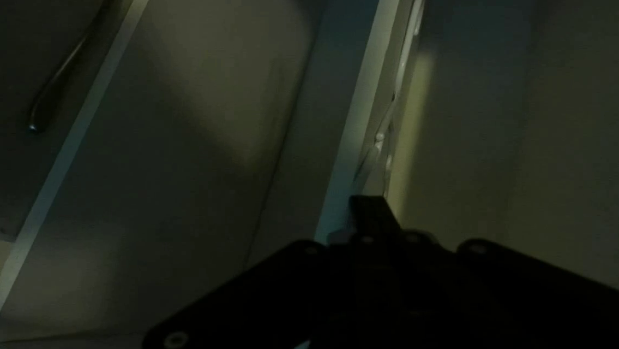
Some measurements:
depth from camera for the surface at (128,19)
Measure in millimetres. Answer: Depth: 293 mm.
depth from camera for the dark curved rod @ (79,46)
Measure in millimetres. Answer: Depth: 261 mm.
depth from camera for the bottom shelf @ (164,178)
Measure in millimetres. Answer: Depth: 374 mm.
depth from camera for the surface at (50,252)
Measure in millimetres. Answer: Depth: 263 mm.
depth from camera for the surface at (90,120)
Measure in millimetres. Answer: Depth: 272 mm.
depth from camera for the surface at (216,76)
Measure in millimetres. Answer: Depth: 431 mm.
